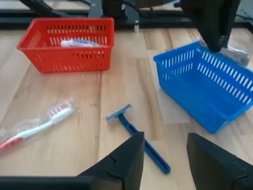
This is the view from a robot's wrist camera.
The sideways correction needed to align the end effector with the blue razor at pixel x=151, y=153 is 11 mm left.
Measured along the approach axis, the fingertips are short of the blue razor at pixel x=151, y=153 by 109 mm.
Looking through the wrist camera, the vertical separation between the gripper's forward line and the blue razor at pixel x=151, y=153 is 85 mm down.
